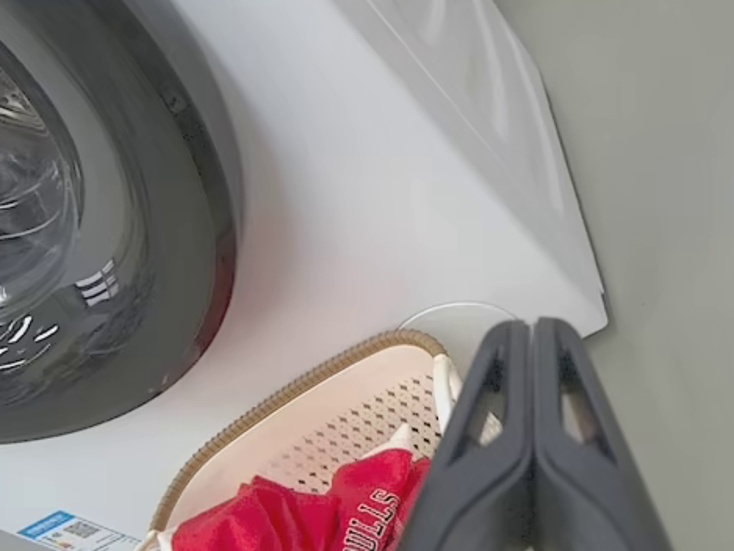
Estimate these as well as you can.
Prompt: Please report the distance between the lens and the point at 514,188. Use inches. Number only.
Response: 21.3

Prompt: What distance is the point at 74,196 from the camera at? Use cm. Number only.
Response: 49.6

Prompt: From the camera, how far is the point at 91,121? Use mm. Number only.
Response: 437

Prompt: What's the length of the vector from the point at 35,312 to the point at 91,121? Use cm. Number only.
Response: 17.5

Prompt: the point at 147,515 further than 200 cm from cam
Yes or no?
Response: No.

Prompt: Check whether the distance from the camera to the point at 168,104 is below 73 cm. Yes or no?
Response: Yes.

